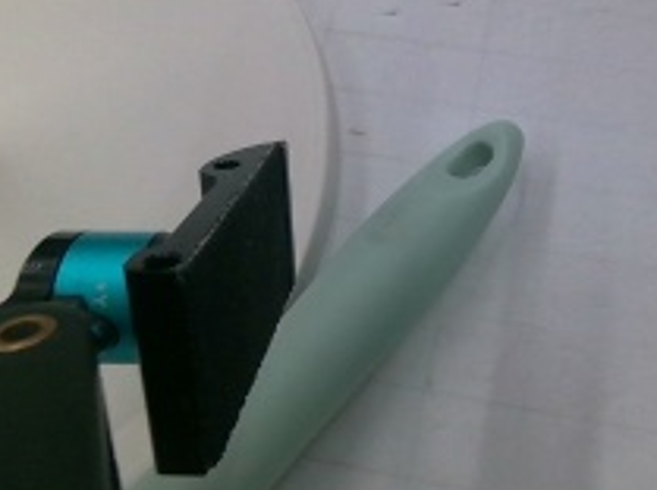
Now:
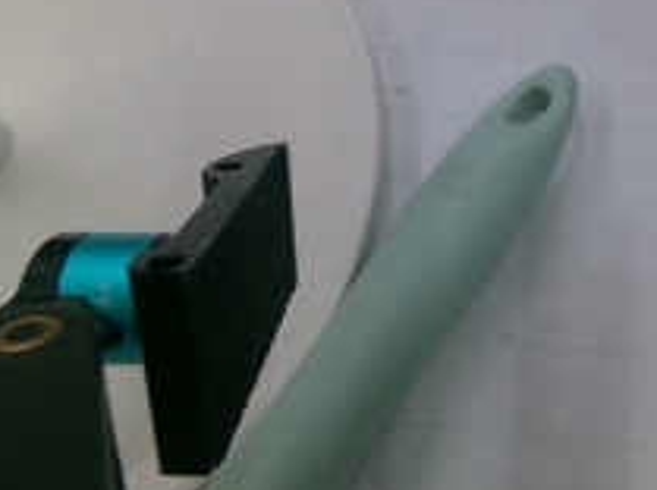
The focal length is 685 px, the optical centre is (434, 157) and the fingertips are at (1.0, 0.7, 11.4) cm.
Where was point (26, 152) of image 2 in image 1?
out of view
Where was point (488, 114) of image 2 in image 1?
[431, 165]
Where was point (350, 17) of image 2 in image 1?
[313, 55]
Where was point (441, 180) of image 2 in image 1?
[376, 226]
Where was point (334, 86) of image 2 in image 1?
[290, 121]
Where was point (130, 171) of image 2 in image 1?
[89, 184]
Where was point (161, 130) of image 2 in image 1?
[124, 146]
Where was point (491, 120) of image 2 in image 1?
[433, 172]
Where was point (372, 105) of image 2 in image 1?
[326, 142]
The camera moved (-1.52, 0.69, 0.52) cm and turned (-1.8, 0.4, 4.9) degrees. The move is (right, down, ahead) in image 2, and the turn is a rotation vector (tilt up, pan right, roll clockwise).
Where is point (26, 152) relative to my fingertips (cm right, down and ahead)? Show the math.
Same point in image 1: out of view, so can't triangulate
Depth ≈ 17.7 cm
Right of the camera = (x − centre x) × depth / focal length = (26 − 434) × 17.7 / 685 = -10.5 cm
Down from the camera = (y − centre y) × depth / focal length = (152 − 157) × 17.7 / 685 = -0.1 cm
Offset = (right, down, depth) − fingertips = (-10.5, -0.1, 17.7) − (1.0, 0.7, 11.4) = (-11.5, -0.8, 6.3) cm
Between the fingers? no
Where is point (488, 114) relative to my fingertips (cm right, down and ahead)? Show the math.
Same point in image 1: (431, 165)
Lens distortion: small
With the camera's turn undone = (431, 165) rotated by (1.8, -0.4, -4.9) degrees = (426, 144)
Parallax in x = 426 − 488 = -62 px
Pixels from centre = 426 − 434 = -8 px
Depth = (focal length × move right − pixels from centre × move ahead) / parallax = (685 × (-1.52) − (-8) × 0.52) / (-62) = (-1041.2 − (-4.16)) / (-62) = -1037.04 / (-62) = 16.7 cm
Right of the camera = (x − centre x) × depth / focal length = (488 − 434) × 16.7 / 685 = 1.3 cm
Down from the camera = (y − centre y) × depth / focal length = (114 − 157) × 16.7 / 685 = -1.0 cm
Offset = (right, down, depth) − fingertips = (1.3, -1.0, 16.7) − (1.0, 0.7, 11.4) = (0.3, -1.7, 5.3) cm
Between the fingers? no
